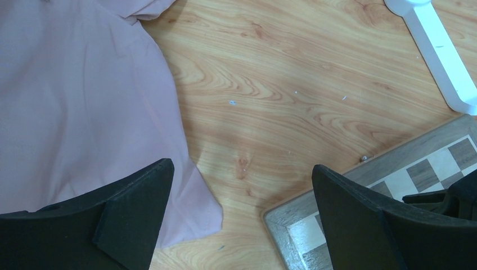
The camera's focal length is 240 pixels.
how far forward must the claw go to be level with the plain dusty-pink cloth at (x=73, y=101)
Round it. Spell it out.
Eight centimetres.
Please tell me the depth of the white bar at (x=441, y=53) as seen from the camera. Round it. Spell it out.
Thirty-one centimetres.
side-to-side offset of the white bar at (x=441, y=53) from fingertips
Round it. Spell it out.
Right: twenty-six centimetres.
